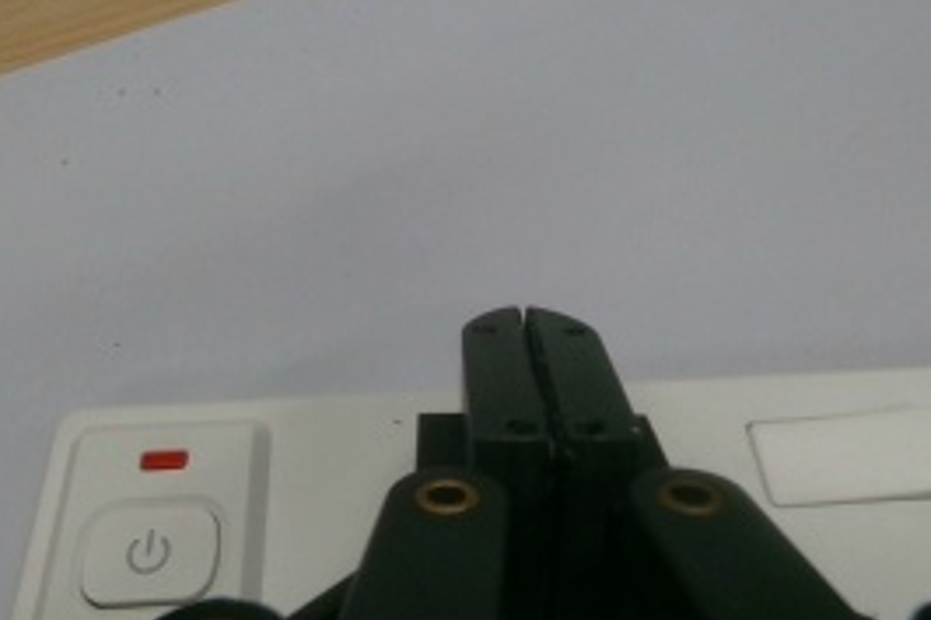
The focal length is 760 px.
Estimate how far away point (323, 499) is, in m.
0.109
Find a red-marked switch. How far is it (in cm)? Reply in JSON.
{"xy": [159, 460], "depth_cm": 10.9}
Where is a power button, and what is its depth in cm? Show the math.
Location: (152, 537)
Opposite edges: (85, 551), (215, 551)
Apparent span = 215 − 85 = 130 px
Real span ≈ 1.7 cm
Depth = focal length × real span ÷ apparent span = 760 × 1.7 ÷ 130 = 9.9 cm
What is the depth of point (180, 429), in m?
0.113
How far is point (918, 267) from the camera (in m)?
0.167
